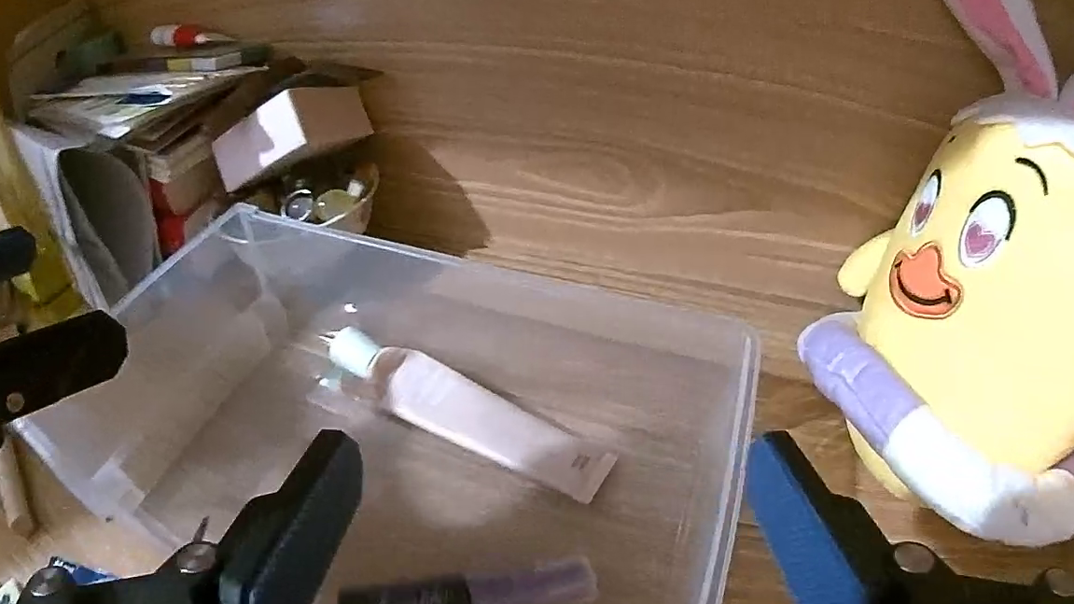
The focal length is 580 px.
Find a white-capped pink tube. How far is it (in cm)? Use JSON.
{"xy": [468, 409], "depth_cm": 25.4}
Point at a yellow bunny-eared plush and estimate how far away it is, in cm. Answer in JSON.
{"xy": [1019, 306], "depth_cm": 14.7}
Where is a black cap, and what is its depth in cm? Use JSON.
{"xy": [464, 603], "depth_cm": 16.9}
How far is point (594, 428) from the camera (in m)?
0.257
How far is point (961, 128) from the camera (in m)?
0.189
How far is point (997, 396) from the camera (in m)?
0.151
